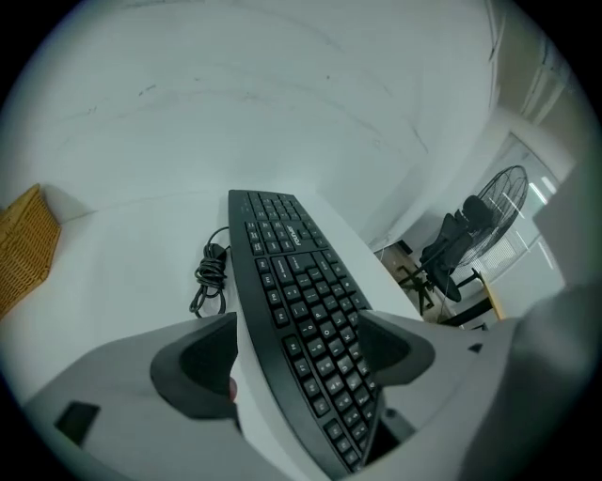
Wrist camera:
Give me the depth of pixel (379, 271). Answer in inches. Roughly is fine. Pixel (379, 271) is at a depth of 10 inches.
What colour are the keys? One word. Black
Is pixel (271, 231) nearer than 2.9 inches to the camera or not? nope
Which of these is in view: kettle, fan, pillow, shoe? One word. Fan
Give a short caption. Gripper holding a computer keyboard
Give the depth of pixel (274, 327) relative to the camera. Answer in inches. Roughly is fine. The distance from the camera to pixel (274, 327) is 4 inches.
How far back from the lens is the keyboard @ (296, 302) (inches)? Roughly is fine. From where the picture was taken, the keyboard @ (296, 302) is about 5 inches away.
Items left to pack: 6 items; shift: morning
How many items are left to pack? There are 6 items left to pack.
